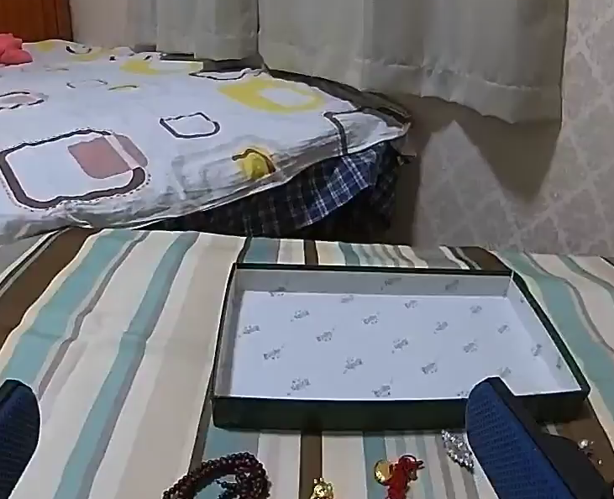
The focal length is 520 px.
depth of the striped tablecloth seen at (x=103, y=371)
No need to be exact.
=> It's roughly 44 centimetres from the lens.
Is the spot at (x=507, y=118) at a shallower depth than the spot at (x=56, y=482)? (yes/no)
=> no
